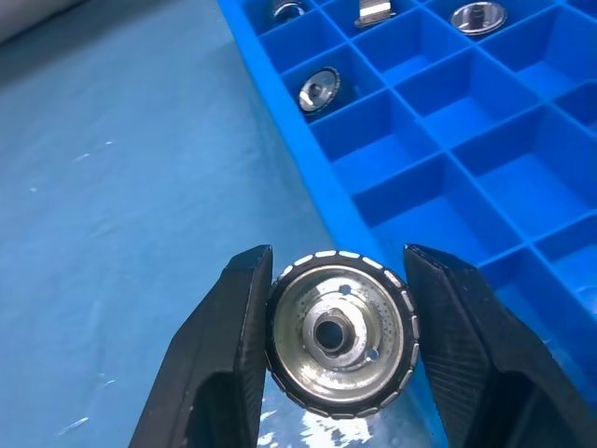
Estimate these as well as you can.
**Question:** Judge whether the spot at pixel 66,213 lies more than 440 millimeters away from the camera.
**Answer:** No

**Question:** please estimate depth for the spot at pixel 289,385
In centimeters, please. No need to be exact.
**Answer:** 9 centimeters

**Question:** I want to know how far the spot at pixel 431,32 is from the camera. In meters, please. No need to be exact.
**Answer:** 0.23 meters

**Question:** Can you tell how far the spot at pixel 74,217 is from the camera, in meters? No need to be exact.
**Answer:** 0.30 meters

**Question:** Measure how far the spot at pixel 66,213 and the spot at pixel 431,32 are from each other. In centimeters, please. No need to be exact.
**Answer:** 31 centimeters

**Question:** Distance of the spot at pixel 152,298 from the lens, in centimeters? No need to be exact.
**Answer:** 23 centimeters

